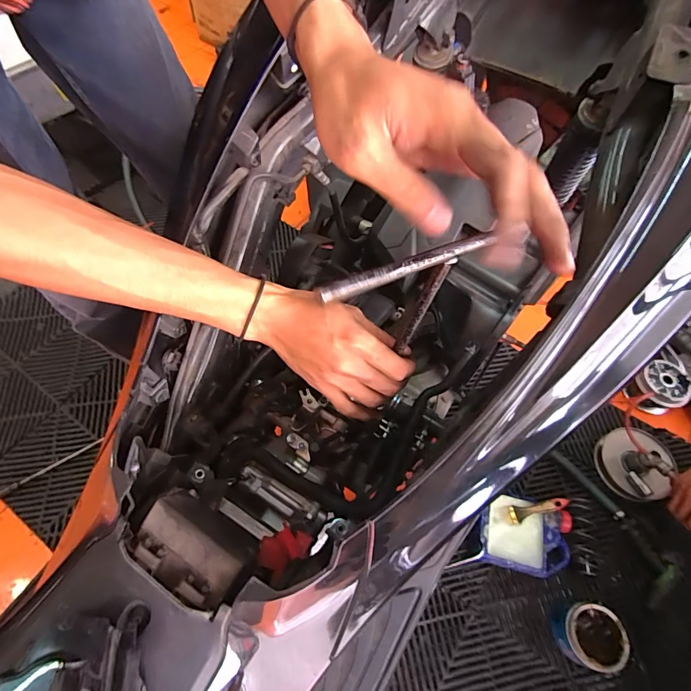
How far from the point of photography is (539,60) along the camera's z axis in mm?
502

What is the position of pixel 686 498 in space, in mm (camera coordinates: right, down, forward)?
(584, 262, 683)

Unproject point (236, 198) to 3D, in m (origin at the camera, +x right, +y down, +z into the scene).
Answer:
(-0.120, -0.161, 0.437)

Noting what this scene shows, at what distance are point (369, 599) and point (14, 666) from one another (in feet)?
0.791

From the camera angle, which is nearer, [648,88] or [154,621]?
[154,621]

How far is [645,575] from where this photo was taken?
82.0cm

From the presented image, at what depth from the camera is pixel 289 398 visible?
0.536m

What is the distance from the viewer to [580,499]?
33.43 inches

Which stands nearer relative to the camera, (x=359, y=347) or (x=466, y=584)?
(x=359, y=347)

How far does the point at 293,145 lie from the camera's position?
1.472 feet

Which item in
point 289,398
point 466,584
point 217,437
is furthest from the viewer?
point 466,584

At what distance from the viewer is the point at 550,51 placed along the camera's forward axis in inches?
19.73

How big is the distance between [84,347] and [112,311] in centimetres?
51.5

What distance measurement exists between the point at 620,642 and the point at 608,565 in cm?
18.4

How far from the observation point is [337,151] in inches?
8.34

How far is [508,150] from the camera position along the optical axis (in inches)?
7.16

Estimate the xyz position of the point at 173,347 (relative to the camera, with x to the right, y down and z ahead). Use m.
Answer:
(-0.194, 0.003, 0.451)

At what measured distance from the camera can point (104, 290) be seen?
0.975 feet

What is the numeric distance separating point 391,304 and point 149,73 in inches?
16.79

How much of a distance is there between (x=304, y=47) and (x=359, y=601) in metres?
0.391

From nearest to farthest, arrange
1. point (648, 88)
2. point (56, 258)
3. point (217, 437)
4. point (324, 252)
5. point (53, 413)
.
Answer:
point (56, 258), point (648, 88), point (217, 437), point (324, 252), point (53, 413)

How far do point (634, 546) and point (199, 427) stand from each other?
0.929 m
